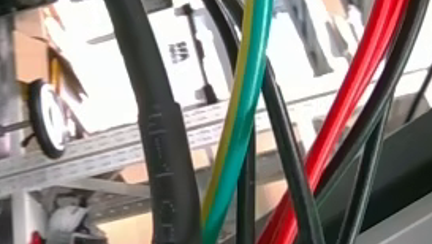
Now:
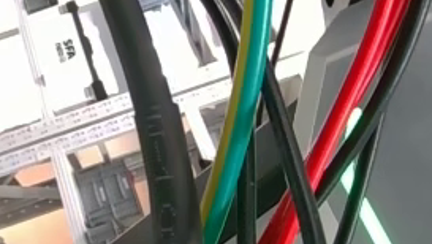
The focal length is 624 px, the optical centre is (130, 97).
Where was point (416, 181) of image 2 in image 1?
out of view
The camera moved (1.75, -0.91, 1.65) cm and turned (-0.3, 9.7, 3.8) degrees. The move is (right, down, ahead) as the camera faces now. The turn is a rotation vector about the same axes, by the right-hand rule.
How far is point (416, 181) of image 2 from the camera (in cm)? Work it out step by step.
Match in image 1: out of view, so can't triangulate
Estimated depth ≈ 18.2 cm
